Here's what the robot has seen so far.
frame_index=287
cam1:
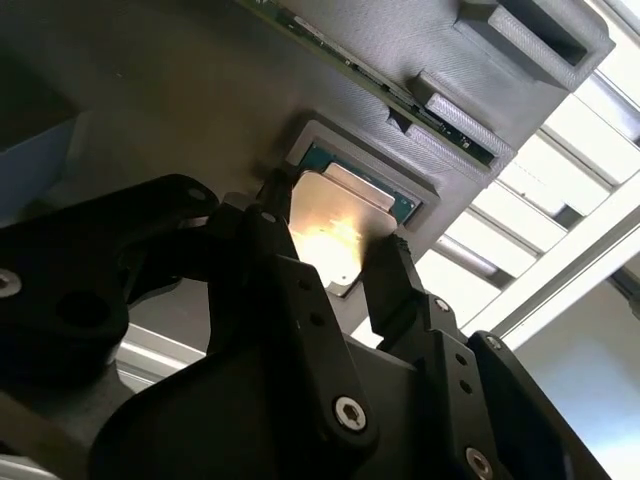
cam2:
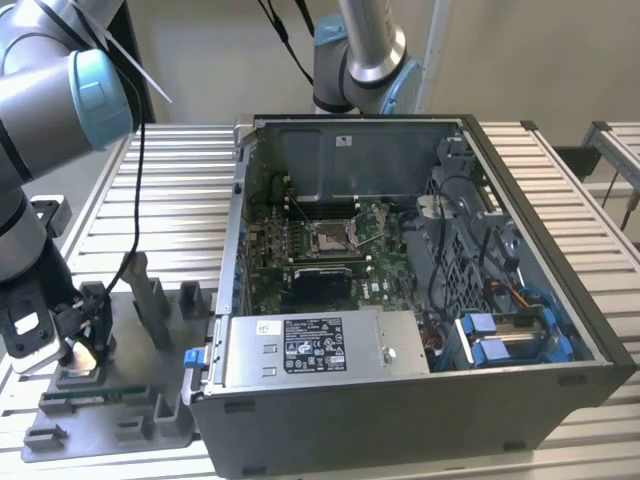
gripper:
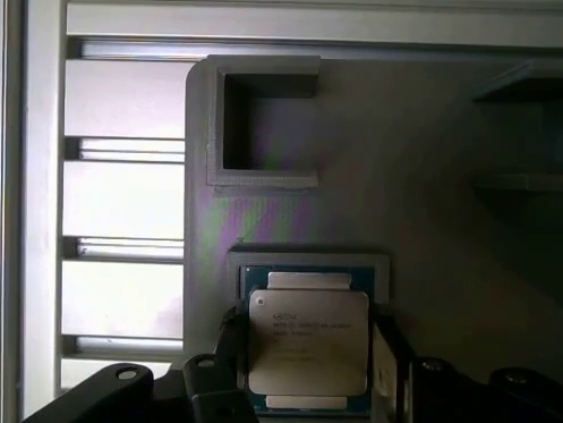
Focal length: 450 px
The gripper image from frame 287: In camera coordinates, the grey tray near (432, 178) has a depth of 167mm.
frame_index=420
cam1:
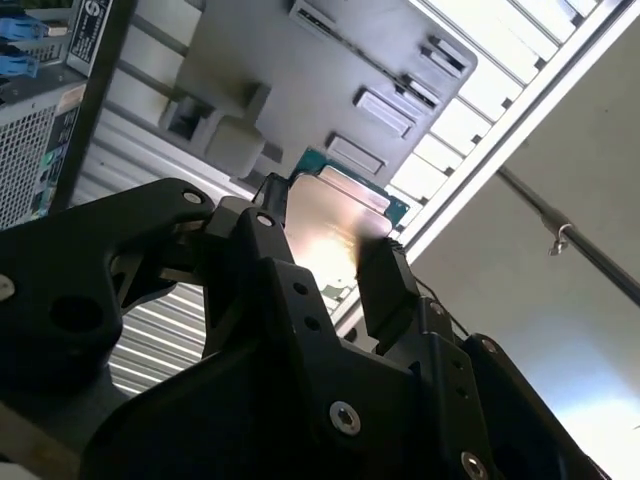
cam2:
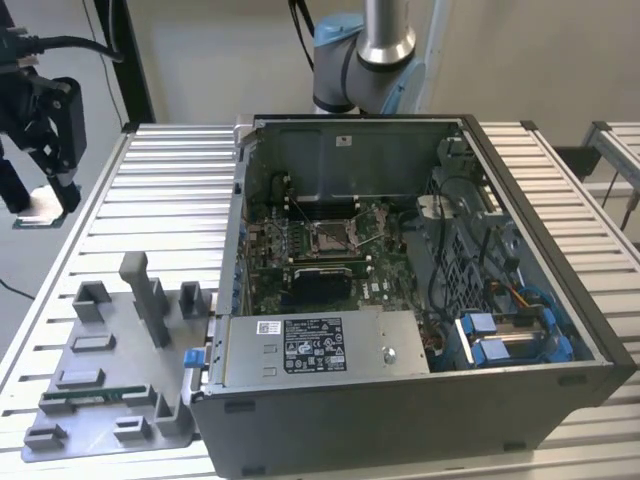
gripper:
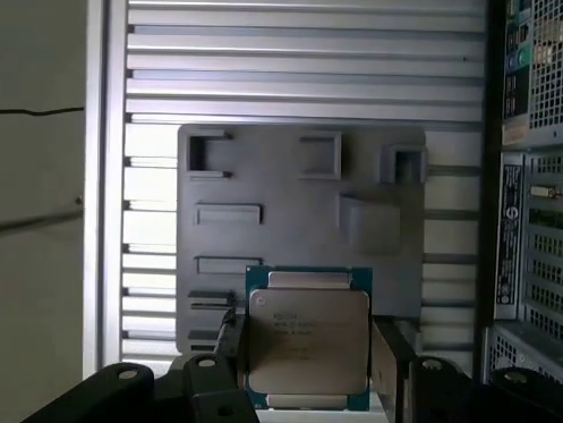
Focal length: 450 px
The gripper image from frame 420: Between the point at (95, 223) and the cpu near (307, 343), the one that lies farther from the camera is the point at (95, 223).
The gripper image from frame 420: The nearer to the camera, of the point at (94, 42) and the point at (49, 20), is the point at (94, 42).
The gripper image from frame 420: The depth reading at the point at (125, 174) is 402mm.
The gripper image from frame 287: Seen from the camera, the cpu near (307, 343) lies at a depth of 159mm.
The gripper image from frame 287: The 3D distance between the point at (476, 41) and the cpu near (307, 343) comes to 130mm.
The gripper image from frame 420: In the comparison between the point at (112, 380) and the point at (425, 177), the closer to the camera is the point at (112, 380).
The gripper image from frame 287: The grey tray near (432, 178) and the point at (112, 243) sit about 127mm from each other.
